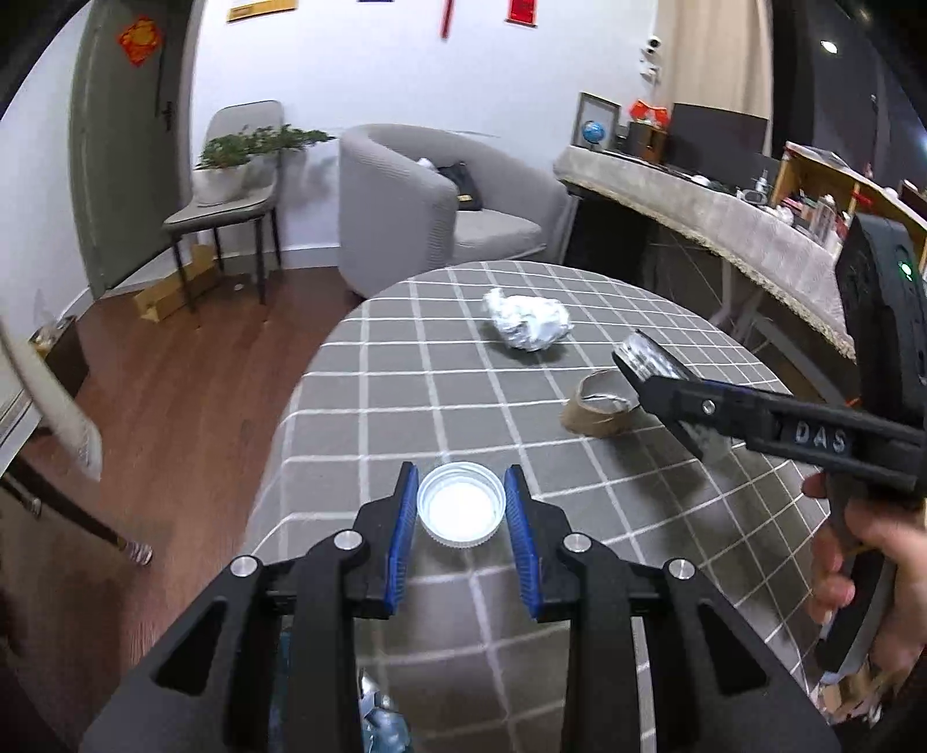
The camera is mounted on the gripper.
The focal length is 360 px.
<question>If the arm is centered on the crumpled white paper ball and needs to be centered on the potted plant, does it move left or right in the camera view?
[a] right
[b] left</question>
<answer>[b]</answer>
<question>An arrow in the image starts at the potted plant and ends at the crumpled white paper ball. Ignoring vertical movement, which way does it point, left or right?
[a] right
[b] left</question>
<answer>[a]</answer>
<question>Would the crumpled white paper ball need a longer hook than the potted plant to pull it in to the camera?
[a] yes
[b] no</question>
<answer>[b]</answer>
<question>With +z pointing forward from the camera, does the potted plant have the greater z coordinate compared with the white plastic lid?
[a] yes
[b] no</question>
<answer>[a]</answer>
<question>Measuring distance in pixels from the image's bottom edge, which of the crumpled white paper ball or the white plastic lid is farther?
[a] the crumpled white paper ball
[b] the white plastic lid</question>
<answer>[a]</answer>
